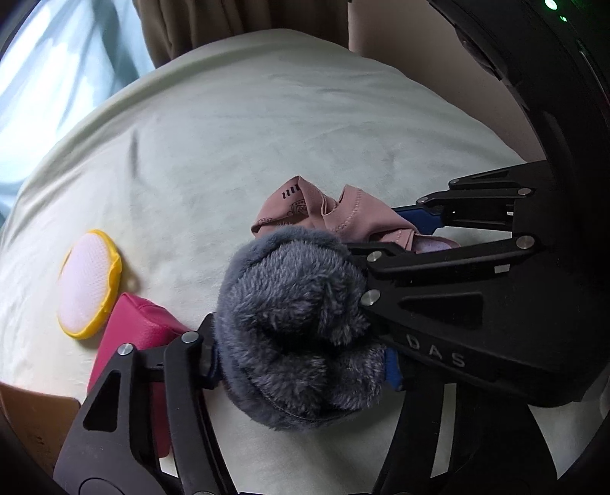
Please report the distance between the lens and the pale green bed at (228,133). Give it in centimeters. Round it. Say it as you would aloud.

Twenty-three centimetres

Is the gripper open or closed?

Partly open, around a fuzzy item

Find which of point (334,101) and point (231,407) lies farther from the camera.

Point (334,101)

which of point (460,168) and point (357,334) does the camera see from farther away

Point (460,168)

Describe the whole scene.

Black gripper jaws marked "DAS" are around a fuzzy dark grey item above a pale sheet. A dusty pink fabric item, a bright pink pouch-like object and a round white pad with a yellow edge lie nearby. Brown fabric and a bright light blue curtain are in the background.

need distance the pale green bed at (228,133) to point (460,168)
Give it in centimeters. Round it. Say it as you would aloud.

Twenty-five centimetres

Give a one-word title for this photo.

Gripping

